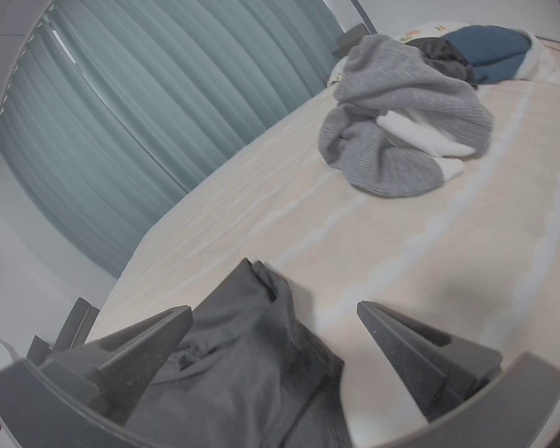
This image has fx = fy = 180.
is the spot at pixel (129, 127) further away than 470 millimeters from cam
Yes

I want the one farther from the camera, the spot at pixel (114, 211) or the spot at pixel (232, 178). Reply in plain English.
Of the pair the spot at pixel (114, 211) and the spot at pixel (232, 178), the one farther out is the spot at pixel (114, 211).

depth of the spot at pixel (230, 216)
Reply in plain English.
From the viewpoint of this photo, the spot at pixel (230, 216) is 337 millimeters away.

Estimate the real-world distance between the spot at pixel (280, 193) and the spot at pixel (114, 211). Reply in plain English.
A straight line from the spot at pixel (280, 193) to the spot at pixel (114, 211) would be 1805 millimeters long.

I'd like the distance from the camera to the spot at pixel (259, 162). Reply in plain English.
The spot at pixel (259, 162) has a depth from the camera of 483 millimeters.

Please tell me the depth of the spot at pixel (280, 193) as seen from the camera. Reply in plain English.
The image puts the spot at pixel (280, 193) at a depth of 279 millimeters.

Estimate the distance that separates the spot at pixel (356, 93) and the spot at pixel (230, 216). Reply in plain English.
The distance of the spot at pixel (356, 93) from the spot at pixel (230, 216) is about 283 millimeters.

what is distance of the spot at pixel (356, 93) to the camera
Reply in plain English.
The camera depth at the spot at pixel (356, 93) is 176 millimeters.

